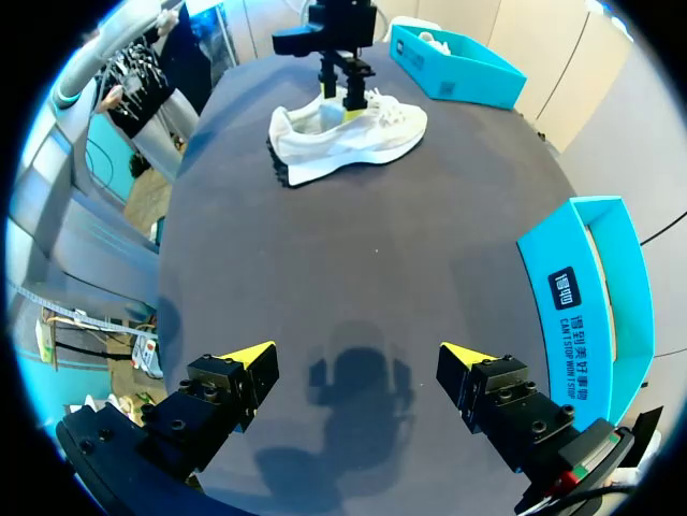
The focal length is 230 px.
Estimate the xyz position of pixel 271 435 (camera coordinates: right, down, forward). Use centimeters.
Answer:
(-12.1, 23.8, 22.9)

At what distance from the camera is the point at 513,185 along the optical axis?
1.170 ft

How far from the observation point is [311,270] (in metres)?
0.303

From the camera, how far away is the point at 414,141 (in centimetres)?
34.7

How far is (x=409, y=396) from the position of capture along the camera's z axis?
25.1 cm

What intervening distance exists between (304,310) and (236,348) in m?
0.116

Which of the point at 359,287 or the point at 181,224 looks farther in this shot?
the point at 181,224

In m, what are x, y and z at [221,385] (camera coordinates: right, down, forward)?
(-0.048, 0.043, 0.061)

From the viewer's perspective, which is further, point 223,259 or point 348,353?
point 223,259

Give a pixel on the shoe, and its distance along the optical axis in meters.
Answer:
[344, 135], 0.292 meters

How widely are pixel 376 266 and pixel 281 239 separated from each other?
143 millimetres

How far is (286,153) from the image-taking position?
29.0 cm

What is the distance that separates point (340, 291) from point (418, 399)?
0.584ft

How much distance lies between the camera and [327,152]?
0.310 metres

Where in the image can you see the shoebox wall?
(601, 301)

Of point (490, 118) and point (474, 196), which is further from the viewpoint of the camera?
point (490, 118)

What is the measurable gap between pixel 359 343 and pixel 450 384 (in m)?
0.187

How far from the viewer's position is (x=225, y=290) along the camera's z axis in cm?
29.3

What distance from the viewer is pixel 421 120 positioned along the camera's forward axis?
0.334 metres
